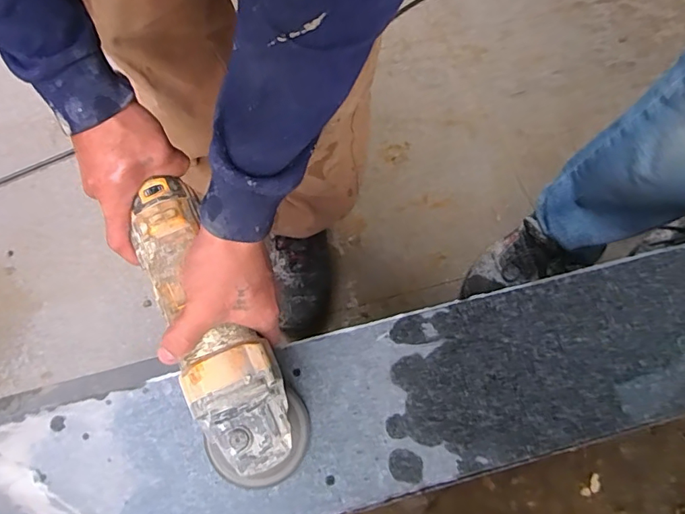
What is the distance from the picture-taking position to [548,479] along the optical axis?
1.710 feet

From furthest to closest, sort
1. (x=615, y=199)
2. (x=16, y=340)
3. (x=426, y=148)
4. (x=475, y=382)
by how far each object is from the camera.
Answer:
1. (x=426, y=148)
2. (x=16, y=340)
3. (x=615, y=199)
4. (x=475, y=382)

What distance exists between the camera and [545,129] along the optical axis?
41.75 inches

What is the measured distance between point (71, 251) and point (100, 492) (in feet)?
2.09

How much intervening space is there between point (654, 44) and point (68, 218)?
135.3cm

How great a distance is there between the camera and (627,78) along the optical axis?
3.687ft

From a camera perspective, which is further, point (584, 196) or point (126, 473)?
point (584, 196)

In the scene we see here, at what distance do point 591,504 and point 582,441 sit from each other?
12.1 centimetres

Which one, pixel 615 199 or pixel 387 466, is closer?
pixel 387 466

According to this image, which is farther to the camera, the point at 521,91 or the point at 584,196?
the point at 521,91

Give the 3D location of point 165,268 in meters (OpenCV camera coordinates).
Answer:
(-0.138, 0.009, 0.370)

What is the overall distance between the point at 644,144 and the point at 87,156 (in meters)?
0.64

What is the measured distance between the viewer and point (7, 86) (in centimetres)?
104.5

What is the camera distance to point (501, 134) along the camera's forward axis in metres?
1.06

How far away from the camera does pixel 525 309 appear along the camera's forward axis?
0.49m

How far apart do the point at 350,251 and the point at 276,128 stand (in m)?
0.64

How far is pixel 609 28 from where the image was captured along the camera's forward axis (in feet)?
3.91

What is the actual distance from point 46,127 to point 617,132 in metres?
1.05

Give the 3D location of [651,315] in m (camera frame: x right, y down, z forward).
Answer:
(0.294, 0.056, 0.490)

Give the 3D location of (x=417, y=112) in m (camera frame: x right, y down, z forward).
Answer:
(0.163, -0.318, 1.099)

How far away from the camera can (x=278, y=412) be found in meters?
0.37

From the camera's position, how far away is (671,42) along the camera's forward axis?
1.19 metres

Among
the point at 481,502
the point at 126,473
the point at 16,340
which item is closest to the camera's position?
the point at 126,473
